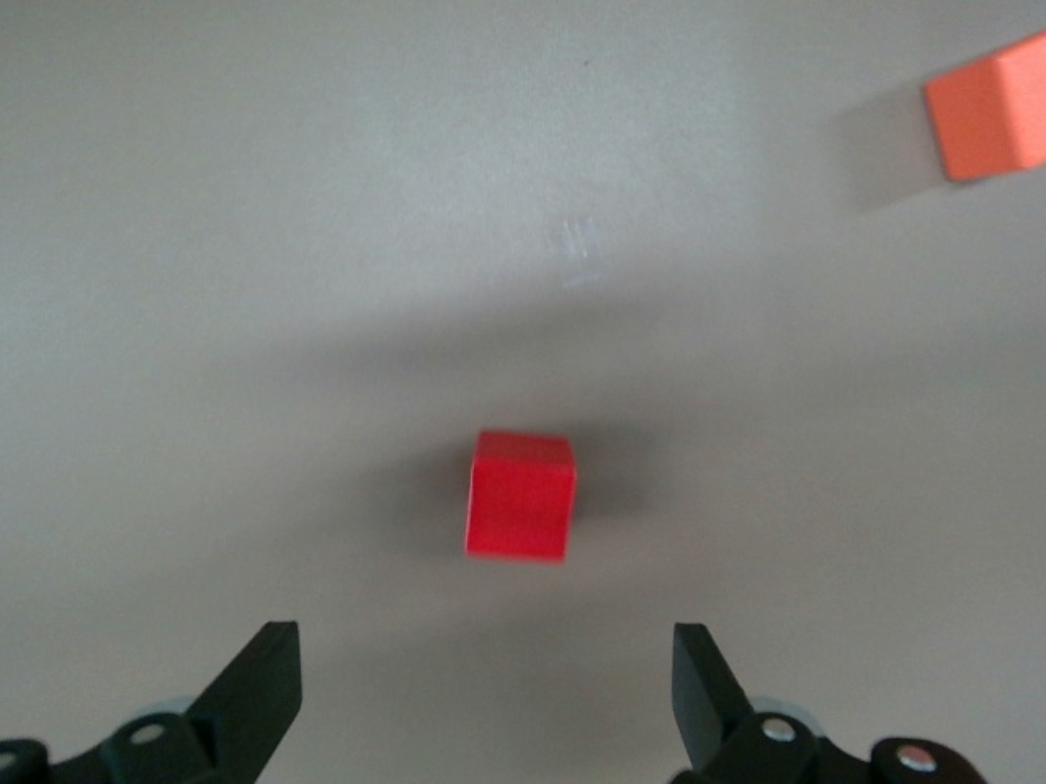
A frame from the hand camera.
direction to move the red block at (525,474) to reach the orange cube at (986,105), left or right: right
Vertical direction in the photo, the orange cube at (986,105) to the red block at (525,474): down.
